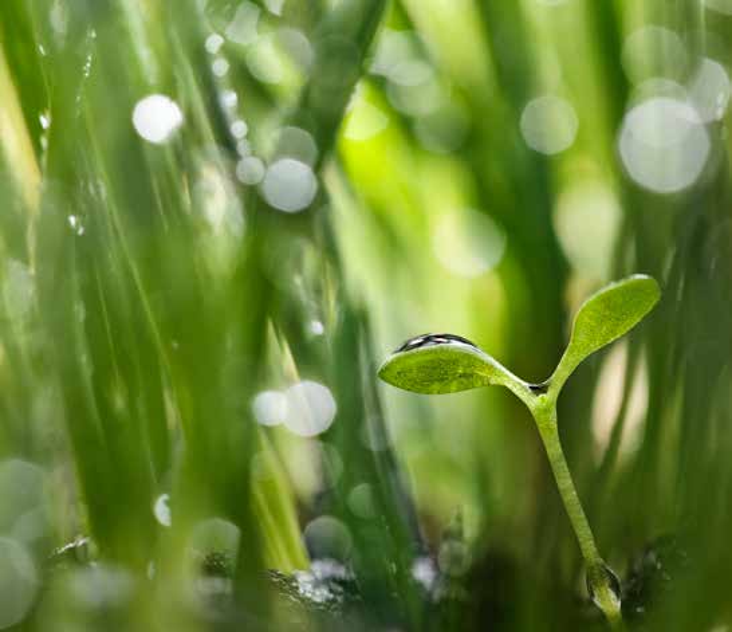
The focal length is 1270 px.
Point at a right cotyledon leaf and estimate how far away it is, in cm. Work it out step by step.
Pixel: (606, 320)
Edges: (550, 379), (650, 277)
Size in pixels = sqrt((650 - 550)**2 + (379 - 277)**2) = 143 px
Physical size ~ 1.0 cm
Depth = focal length * physical size / size in pixels = 1270 * 1.0 / 143 = 8.9 cm
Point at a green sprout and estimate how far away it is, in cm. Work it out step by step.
Pixel: (480, 369)
Edges: (467, 340), (620, 627)
Size in pixels = sqrt((620 - 467)**2 + (627 - 340)**2) = 325 px
Physical size ~ 2.3 cm
Depth = focal length * physical size / size in pixels = 1270 * 2.3 / 325 = 9.0 cm
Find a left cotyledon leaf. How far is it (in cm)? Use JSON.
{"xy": [441, 365], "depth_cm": 9.1}
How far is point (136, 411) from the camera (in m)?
0.09
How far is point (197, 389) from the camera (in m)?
0.09
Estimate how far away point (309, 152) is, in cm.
9.6
